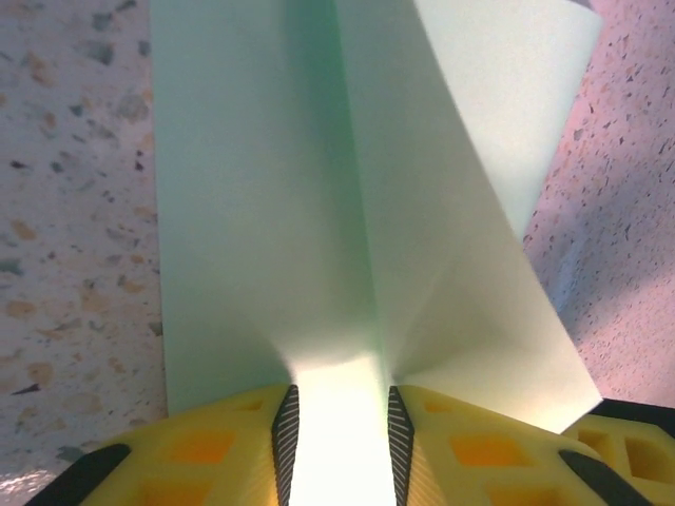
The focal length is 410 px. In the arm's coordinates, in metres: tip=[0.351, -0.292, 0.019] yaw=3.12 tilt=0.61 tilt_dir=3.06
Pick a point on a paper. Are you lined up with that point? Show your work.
Paper: pixel (335, 234)
Spot straight below the gripper: (326, 384)
Error right in the picture: about 0.003 m
Error up in the picture: about 0.039 m
Picture right, in the arm's axes = (cos(yaw), sin(yaw)) = (cos(3.12), sin(3.12)) = (-1.000, 0.022)
Picture up, in the arm's axes = (-sin(yaw), cos(yaw)) = (-0.022, -1.000)
Move = error right * picture right + error up * picture up = 0.003 * (-1.000, 0.022) + 0.039 * (-0.022, -1.000) = (-0.004, -0.039) m
New position = tip + move = (0.351, -0.292) + (-0.004, -0.039) = (0.347, -0.331) m
Distance to move = sqrt((-0.004)^2 + (-0.039)^2) = 0.039 m
Lined up (within 0.02 m)? 0.039 >= 0.02, so no
